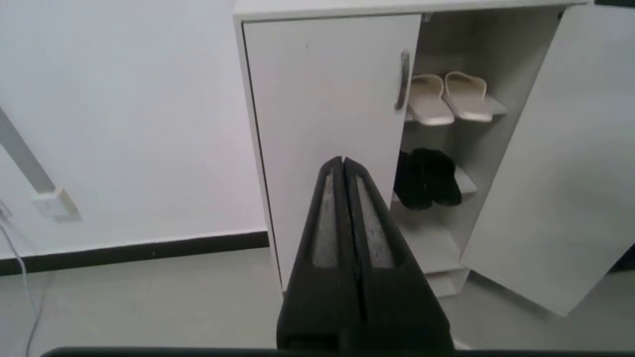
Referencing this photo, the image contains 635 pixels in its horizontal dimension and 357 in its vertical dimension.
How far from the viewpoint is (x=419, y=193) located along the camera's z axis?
0.663 metres

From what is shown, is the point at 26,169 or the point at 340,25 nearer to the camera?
the point at 340,25

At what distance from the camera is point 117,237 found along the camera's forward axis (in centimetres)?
85.6

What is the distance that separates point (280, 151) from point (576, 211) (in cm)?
50.5

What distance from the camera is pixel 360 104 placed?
1.481 feet

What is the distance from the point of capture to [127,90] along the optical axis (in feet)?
2.088

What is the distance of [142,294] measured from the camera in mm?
846

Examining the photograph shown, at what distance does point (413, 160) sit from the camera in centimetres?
73.1

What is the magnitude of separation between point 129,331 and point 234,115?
0.579 m

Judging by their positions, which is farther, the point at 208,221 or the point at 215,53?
the point at 208,221

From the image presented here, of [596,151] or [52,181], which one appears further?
[52,181]

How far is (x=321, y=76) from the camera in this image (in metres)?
0.417

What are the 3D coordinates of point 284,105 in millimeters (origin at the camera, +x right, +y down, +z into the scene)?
(-42, -101, 431)

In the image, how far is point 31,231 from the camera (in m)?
0.809

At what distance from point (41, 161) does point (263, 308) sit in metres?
0.596

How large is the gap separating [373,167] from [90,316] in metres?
0.797

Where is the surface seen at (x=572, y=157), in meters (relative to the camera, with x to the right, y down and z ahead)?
(0.404, -0.039, 0.508)
